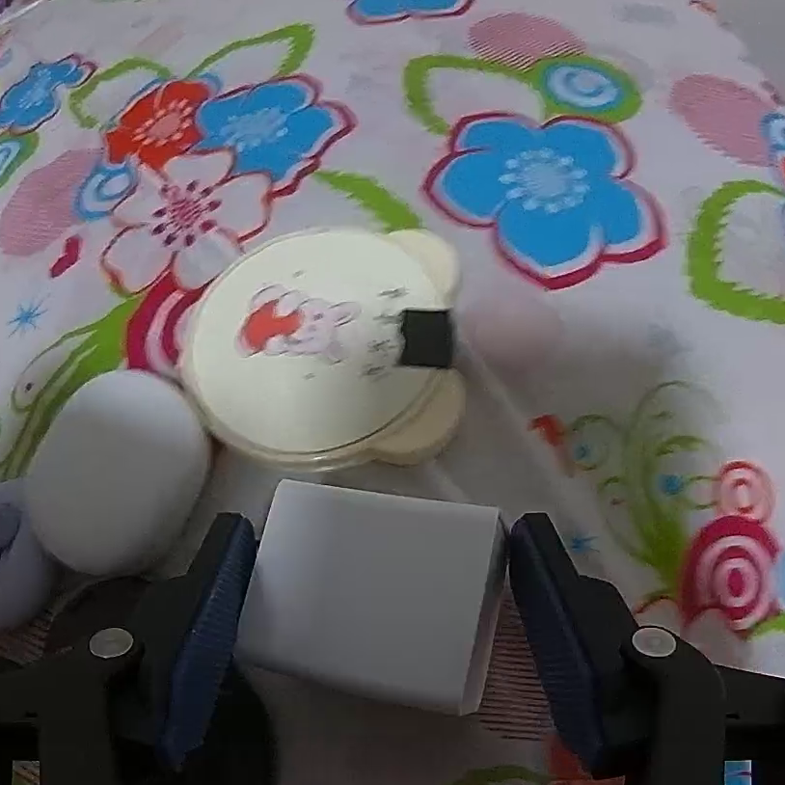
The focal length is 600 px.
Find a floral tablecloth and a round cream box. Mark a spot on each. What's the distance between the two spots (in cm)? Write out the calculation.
Floral tablecloth: pixel (581, 335), depth ≈ 15.7 cm
Round cream box: pixel (320, 359), depth ≈ 15.1 cm
Difference across the image ≈ 7.1 cm
Depth difference = 15.7 - 15.1 = 0.6 cm
Total distance = √(difference across the image² + depth difference²) = √(7.1² + 0.6²) = 7.1 cm
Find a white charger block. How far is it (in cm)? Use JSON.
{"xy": [378, 600], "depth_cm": 9.9}
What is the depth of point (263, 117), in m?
0.22
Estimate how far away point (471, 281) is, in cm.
16.9
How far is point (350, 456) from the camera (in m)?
0.14
